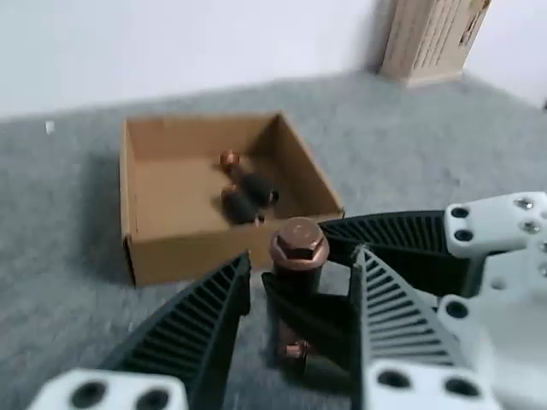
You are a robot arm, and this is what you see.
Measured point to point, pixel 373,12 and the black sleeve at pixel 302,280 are 59.3 cm apart.
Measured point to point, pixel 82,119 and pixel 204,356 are 40.1 cm apart.
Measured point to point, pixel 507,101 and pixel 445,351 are 59.7 cm apart.
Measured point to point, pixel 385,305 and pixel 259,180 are 25.4 cm apart.
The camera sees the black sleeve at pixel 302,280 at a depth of 12.5 cm.
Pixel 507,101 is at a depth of 56.2 cm.
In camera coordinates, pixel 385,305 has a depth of 9.4 cm.
